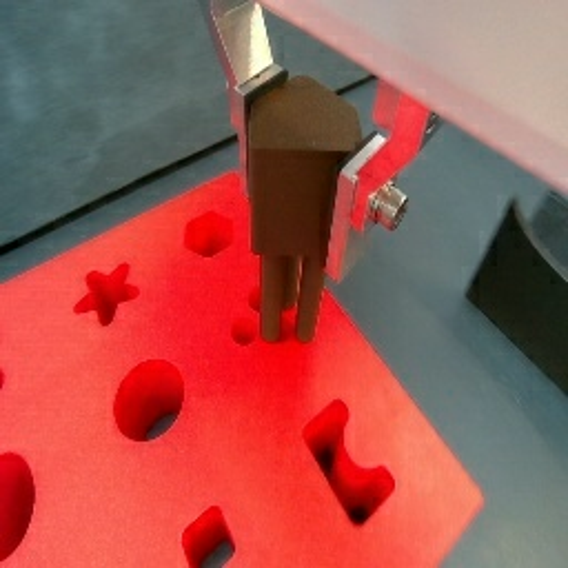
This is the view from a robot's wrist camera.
(1) Identify the one closer to the camera: the spot at pixel (76, 347) or the spot at pixel (116, 63). Tell me briefly.
Solution: The closer one is the spot at pixel (76, 347).
(2) Straight-line distance, the spot at pixel (174, 41) to the spot at pixel (76, 347)? Tell me briefly.
Solution: About 0.263 m.
(3) Quick sanity check: the spot at pixel (174, 41) more than 0.83 m out from the camera? True or false?
Solution: false
(4) Which has the larger depth value, the spot at pixel (489, 347) or the spot at pixel (76, 85)? Tell me briefly.
Solution: The more distant is the spot at pixel (76, 85).
(5) What's the z-distance of the spot at pixel (420, 278) from the camera? Tell me briefly.
Solution: About 0.290 m from the camera.
(6) Say the depth of the spot at pixel (389, 305). Tell me briefly.
Solution: Roughly 0.275 m.
(7) Measure how far the spot at pixel (489, 347) and the spot at pixel (76, 85) are from each other. Tell me briefly.
Solution: Looks like 0.385 m.
